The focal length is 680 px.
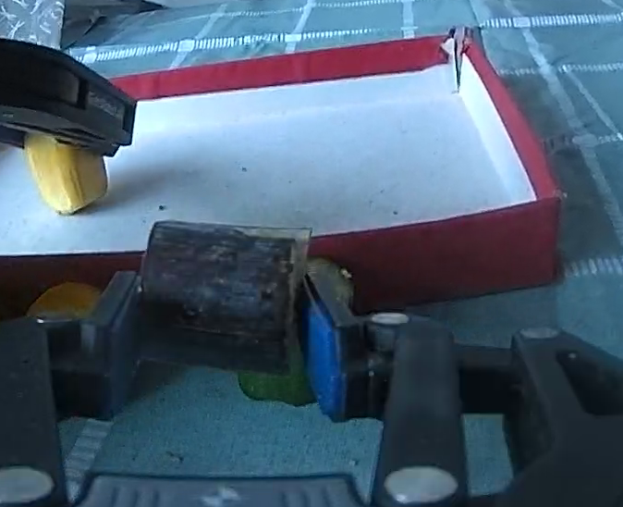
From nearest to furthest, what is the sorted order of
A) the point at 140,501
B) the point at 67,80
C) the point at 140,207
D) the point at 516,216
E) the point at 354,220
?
1. the point at 140,501
2. the point at 67,80
3. the point at 516,216
4. the point at 354,220
5. the point at 140,207

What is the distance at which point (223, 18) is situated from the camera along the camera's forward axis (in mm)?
612

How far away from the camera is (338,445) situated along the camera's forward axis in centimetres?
19.2

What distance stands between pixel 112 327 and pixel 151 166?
0.267 metres

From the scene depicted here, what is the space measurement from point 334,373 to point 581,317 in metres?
0.149

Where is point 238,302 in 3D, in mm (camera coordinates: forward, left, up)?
(129, 13, -9)

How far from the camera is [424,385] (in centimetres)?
8.2

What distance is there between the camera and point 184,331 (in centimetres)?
13.1

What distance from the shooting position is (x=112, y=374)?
9.5cm

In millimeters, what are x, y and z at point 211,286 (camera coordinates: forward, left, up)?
(130, 19, -6)

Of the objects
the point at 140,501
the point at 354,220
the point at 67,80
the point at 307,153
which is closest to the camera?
the point at 140,501

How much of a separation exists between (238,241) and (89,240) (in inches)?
7.26

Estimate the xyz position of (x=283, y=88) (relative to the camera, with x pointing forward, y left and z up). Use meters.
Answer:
(0.389, 0.016, 0.095)

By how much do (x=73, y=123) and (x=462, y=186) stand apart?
0.176 metres

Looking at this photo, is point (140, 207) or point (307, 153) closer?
point (140, 207)

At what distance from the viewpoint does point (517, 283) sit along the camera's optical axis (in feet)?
0.771

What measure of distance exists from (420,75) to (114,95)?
221 millimetres

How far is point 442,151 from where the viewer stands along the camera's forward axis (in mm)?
330

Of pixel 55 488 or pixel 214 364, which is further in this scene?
pixel 214 364

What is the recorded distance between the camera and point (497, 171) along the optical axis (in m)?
0.306

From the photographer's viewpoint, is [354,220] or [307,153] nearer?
[354,220]

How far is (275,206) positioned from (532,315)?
13.0 cm

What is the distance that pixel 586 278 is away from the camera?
0.780 ft
